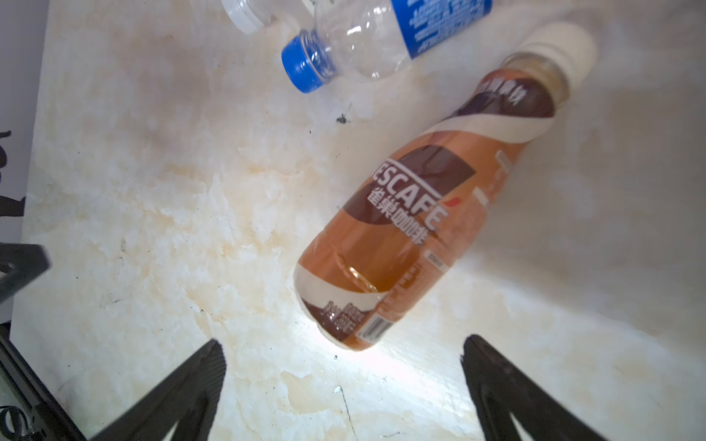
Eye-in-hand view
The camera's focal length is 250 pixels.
### Toward which side of the frame must the white cap at x=246, y=26 be moved to get to the blue label at x=430, y=20? Say left or right. Return JSON.
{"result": "right"}

### From the camera's view, does the white cap at x=246, y=26 sit to the right or to the left of the blue-capped bottle at x=364, y=42? Return JSON.
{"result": "left"}

### The blue label at x=430, y=20 doesn't move, so does the white cap at x=246, y=26 have to travel farther from the camera or closer to the camera to get to it? Return JSON.
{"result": "closer"}

